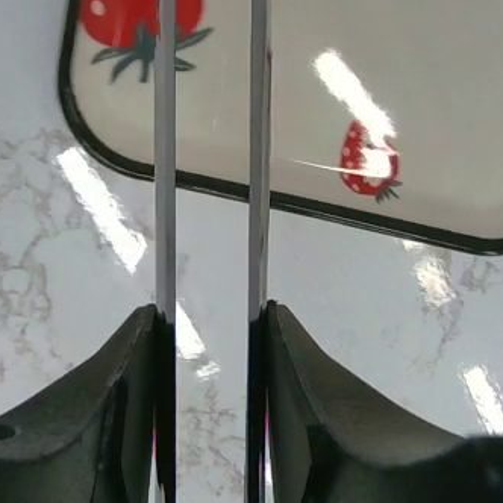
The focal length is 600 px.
**Where does the strawberry-print tray seen at (453, 62) sit laterally compared with the fingertips, in centimetres?**
11.8 centimeters right

**Along the tool's pointing axis, how far past the tip is the strawberry-print tray seen at (453, 62), in centimetres?**
~17.3 centimeters

